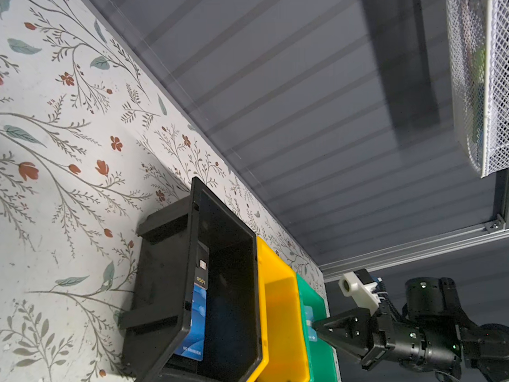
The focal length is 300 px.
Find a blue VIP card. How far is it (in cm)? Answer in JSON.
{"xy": [196, 354], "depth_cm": 30.4}
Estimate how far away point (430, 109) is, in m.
0.50
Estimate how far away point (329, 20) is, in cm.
40.1
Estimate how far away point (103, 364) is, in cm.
24.2
